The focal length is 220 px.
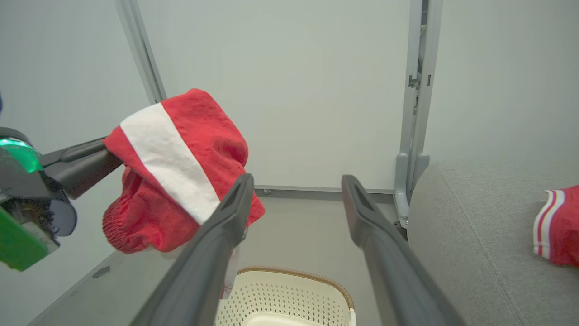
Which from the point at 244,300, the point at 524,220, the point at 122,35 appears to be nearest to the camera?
the point at 524,220

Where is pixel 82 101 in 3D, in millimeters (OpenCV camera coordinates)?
(-617, -186, 644)

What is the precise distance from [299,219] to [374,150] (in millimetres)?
395

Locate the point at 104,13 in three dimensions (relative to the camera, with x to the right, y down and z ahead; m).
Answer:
(-0.599, -0.489, 0.692)

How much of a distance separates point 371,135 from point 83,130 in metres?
0.933

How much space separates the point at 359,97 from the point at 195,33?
0.648 metres

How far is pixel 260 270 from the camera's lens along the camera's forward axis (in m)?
0.522

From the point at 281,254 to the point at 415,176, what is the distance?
1.827ft

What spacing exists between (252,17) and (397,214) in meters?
0.865

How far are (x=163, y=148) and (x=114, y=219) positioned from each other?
67 mm

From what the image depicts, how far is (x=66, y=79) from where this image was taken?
1.984 feet

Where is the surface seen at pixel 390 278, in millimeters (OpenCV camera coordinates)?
(28, 32, 61)

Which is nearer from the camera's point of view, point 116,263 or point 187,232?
point 187,232

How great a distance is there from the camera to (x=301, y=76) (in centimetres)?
78.4

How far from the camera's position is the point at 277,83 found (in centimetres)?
81.6

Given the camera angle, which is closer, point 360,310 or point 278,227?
point 360,310

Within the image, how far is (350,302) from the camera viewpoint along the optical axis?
1.373 ft

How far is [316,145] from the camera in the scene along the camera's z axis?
87.7cm

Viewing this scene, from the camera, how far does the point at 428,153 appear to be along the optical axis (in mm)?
771

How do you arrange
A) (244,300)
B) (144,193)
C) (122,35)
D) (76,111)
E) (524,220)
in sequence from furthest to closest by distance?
(122,35), (76,111), (244,300), (524,220), (144,193)

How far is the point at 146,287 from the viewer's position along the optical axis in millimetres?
696

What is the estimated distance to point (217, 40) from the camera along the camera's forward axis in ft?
2.648

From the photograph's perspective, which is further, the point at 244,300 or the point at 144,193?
the point at 244,300
